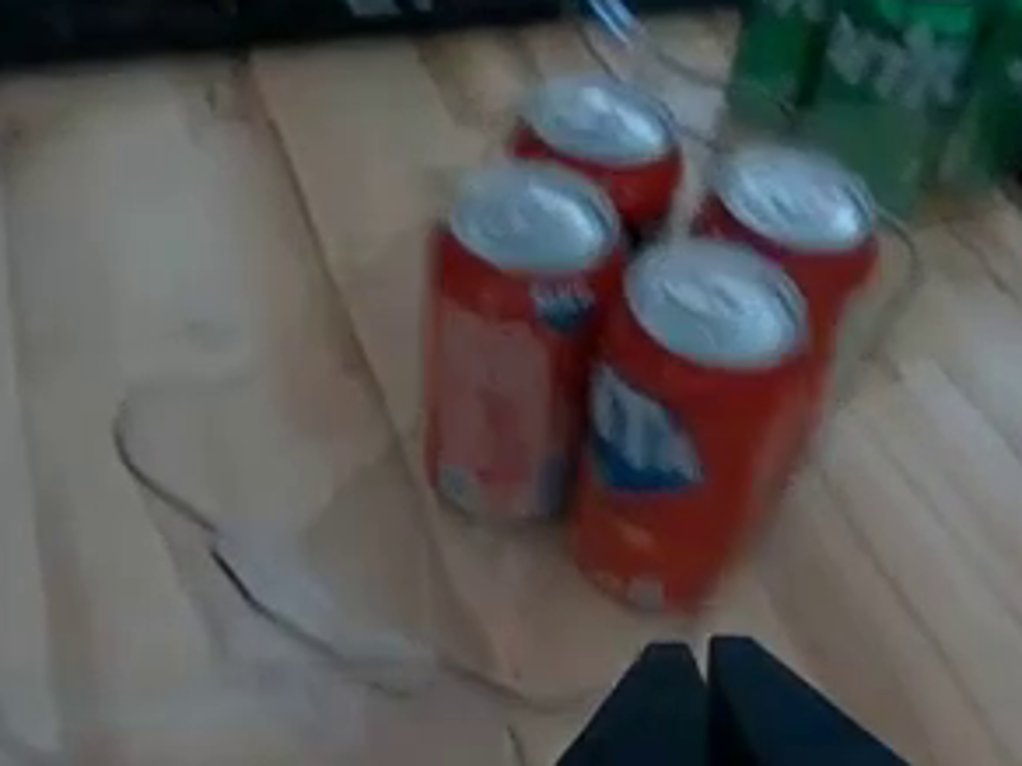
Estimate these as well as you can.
[request] If the arm must approach the green can seen at column 887, row 96 from the side without crossing over the red can seen at column 701, row 393 in the image, should it come from the left or right?
A) right B) left
[reply] A) right
[request] If the green can seen at column 887, row 96 were slid straight toward the red can seen at column 701, row 393, would it move right or left across the image?
A) left B) right
[reply] A) left
[request] If a fog effect that thickens with distance were added to this image, which of the green can seen at column 887, row 96 or the red can seen at column 701, row 393 would stay more clearly visible?
A) the green can B) the red can
[reply] B) the red can
